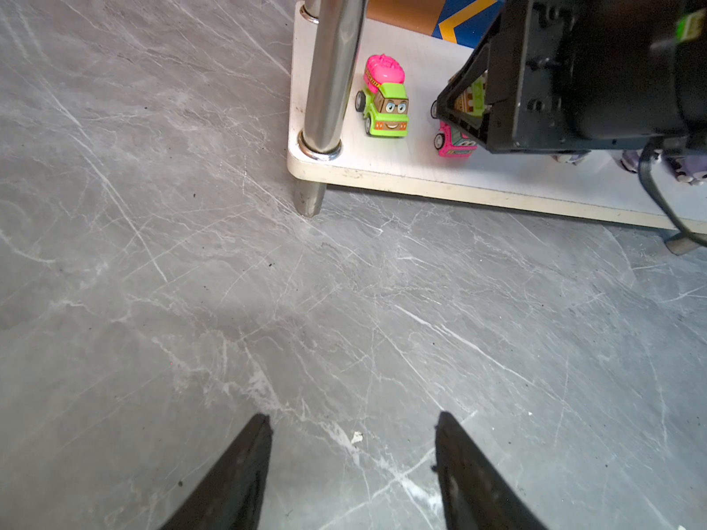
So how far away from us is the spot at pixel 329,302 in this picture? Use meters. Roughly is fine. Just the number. 0.22
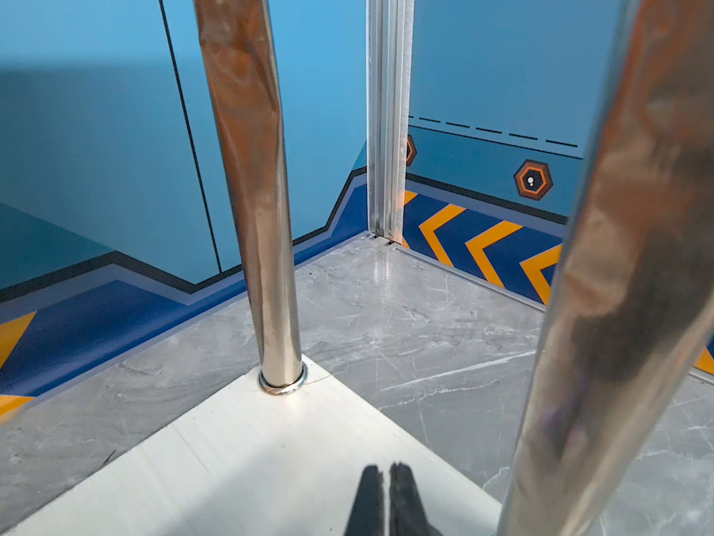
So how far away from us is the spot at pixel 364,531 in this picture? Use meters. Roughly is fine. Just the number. 0.07
